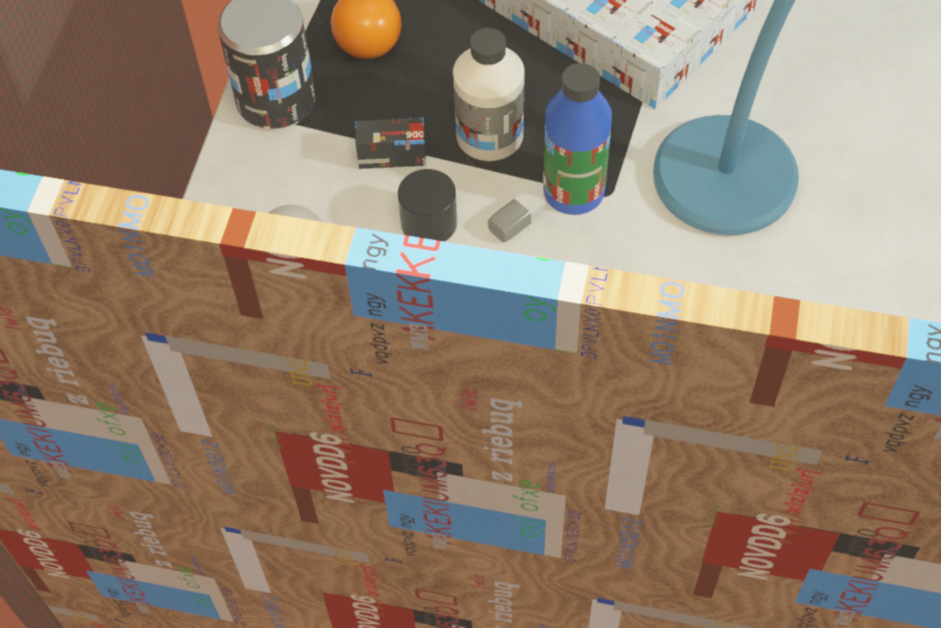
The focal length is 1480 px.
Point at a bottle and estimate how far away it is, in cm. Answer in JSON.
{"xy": [576, 142], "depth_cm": 121.2}
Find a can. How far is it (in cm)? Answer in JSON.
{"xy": [268, 61], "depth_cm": 127.4}
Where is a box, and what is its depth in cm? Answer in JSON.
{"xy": [390, 143], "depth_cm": 130.1}
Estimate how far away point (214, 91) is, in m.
2.457
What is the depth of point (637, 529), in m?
0.828
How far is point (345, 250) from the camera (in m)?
0.658
